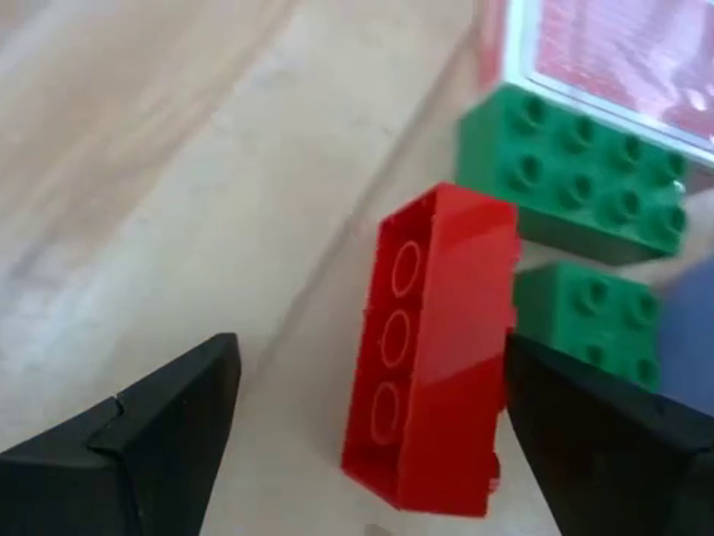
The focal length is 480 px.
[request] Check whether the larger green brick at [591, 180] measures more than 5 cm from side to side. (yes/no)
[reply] no
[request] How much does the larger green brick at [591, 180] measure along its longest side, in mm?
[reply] 68 mm
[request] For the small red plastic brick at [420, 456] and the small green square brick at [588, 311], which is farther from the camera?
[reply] the small green square brick
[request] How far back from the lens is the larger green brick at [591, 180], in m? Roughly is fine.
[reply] 0.13 m
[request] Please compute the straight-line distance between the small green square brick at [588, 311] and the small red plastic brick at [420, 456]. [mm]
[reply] 61 mm
